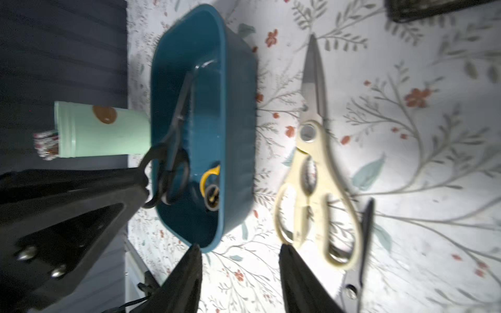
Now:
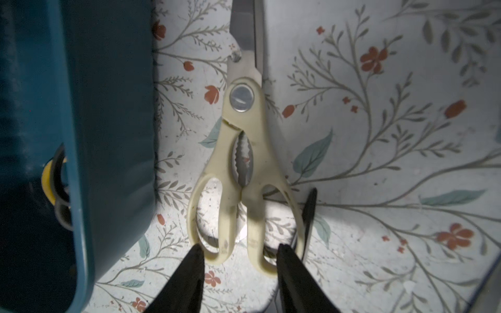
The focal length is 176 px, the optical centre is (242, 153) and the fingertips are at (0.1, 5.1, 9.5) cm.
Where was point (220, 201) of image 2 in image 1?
[294, 204]
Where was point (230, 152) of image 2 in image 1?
[301, 169]
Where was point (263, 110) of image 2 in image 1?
[324, 140]
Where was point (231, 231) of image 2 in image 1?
[302, 227]
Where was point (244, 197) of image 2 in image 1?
[311, 202]
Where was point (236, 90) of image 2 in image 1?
[304, 128]
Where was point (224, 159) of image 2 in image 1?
[297, 174]
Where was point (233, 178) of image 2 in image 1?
[303, 188]
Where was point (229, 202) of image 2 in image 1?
[300, 205]
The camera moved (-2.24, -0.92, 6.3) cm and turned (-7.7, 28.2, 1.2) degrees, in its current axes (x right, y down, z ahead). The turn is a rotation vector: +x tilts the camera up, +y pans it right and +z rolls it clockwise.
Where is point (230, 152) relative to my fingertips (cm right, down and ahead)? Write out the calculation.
Match in image 1: (301, 169)
Lens distortion: small
Without the rotation = (301, 169) rotated by (7.7, -28.2, -1.2) degrees = (212, 144)
Disparity in x = 212 − 230 = -18 px
Pixels from centre = 212 − 242 = -30 px
Depth = (focal length × move right − pixels from centre × move ahead) ÷ disparity = (176 × (-2.24) − (-30) × 6.3) ÷ (-18) = (-394.24 − (-189)) ÷ (-18) = -205.24 ÷ (-18) = 11.4 cm
Right of the camera = (x − centre x) × depth ÷ focal length = (230 − 242) × 11.4 ÷ 176 = -0.8 cm
Down from the camera = (y − centre y) × depth ÷ focal length = (152 − 153) × 11.4 ÷ 176 = -0.1 cm
From the fingertips = (right, down, depth) − fingertips = (-0.8, -0.1, 11.4) − (0.1, 5.1, 9.5) = (-0.9, -5.2, 1.9) cm
Between the fingers? no
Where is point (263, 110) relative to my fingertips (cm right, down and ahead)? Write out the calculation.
Match in image 1: (324, 140)
Lens distortion: small
Without the rotation = (324, 140) rotated by (7.7, -28.2, -1.2) degrees = (232, 117)
Disparity in x = 232 − 263 = -31 px
Pixels from centre = 232 − 242 = -10 px
Depth = (focal length × move right − pixels from centre × move ahead) ÷ disparity = (176 × (-2.24) − (-10) × 6.3) ÷ (-31) = (-394.24 − (-63)) ÷ (-31) = -331.24 ÷ (-31) = 10.7 cm
Right of the camera ≈ 1.3 cm
Down from the camera ≈ -2.4 cm
From the fingertips = (right, down, depth) − fingertips = (1.3, -2.4, 10.7) − (0.1, 5.1, 9.5) = (1.2, -7.5, 1.2) cm
Between the fingers? no
